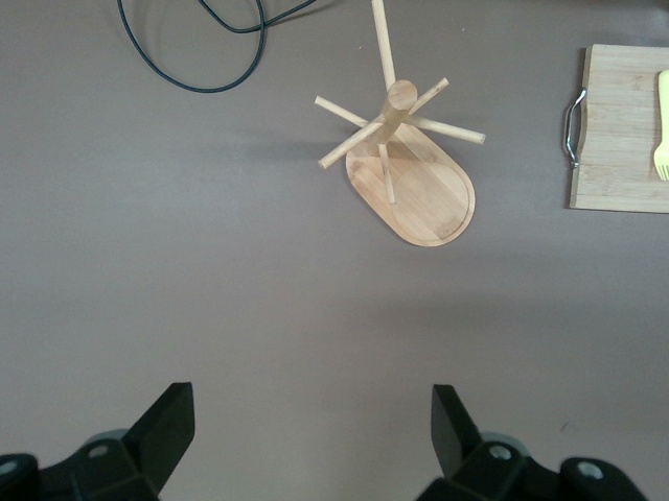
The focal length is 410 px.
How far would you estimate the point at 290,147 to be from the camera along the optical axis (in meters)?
0.620

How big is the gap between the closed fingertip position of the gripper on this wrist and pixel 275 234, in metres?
0.486

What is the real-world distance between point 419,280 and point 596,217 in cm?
29.4

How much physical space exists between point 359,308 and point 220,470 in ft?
1.187

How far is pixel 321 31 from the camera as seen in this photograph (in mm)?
603

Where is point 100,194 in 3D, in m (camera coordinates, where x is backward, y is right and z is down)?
(-0.626, -0.369, -0.094)

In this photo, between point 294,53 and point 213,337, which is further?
point 213,337

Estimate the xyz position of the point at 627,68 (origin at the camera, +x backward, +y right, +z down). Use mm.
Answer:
(-592, 427, -275)

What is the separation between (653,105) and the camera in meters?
0.597

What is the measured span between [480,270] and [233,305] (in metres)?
0.395

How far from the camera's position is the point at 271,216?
0.630 metres

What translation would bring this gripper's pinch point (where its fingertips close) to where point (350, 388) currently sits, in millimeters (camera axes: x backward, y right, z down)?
(-496, 31, 156)

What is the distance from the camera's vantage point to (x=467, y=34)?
603mm

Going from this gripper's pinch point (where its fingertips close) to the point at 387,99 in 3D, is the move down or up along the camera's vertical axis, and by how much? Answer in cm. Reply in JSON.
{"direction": "up", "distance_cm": 19.2}

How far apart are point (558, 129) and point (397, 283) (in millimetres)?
341

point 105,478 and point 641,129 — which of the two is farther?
point 641,129

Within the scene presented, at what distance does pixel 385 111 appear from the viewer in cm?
35.7

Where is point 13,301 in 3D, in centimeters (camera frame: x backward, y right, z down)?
(-64.2, -51.9, 7.4)

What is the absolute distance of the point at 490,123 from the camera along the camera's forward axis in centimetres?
61.6

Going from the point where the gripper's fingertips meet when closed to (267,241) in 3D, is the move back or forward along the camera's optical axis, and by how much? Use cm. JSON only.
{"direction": "forward", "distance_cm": 47.0}

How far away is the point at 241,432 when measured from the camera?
2.191 ft

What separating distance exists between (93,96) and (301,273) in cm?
41.7

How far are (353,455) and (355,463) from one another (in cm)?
1.5

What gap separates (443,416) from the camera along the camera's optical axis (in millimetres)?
133
